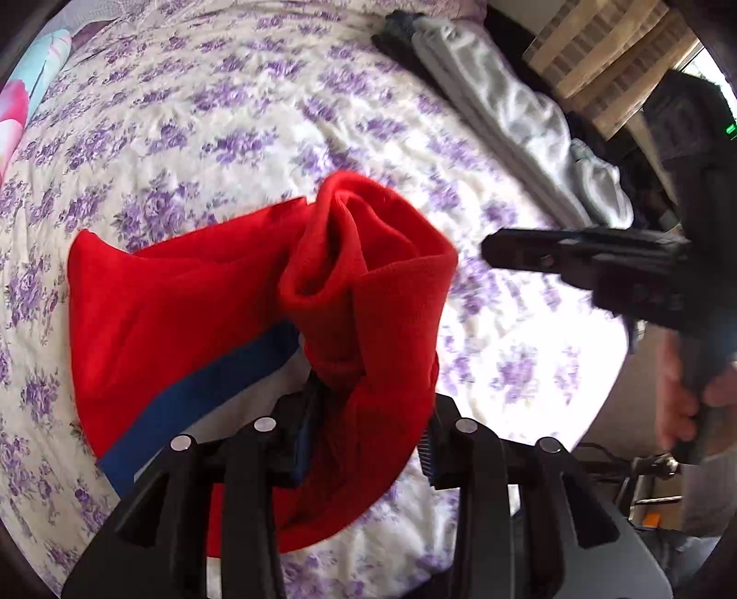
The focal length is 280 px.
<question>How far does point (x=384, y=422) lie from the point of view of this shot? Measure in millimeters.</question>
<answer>87 millimeters.</answer>
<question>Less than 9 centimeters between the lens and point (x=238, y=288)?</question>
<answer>No.</answer>
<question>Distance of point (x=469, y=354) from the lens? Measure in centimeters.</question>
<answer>21.0 centimeters.</answer>
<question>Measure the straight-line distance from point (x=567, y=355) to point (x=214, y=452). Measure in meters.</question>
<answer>0.316 meters.</answer>
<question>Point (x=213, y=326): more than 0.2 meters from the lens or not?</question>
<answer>No.</answer>
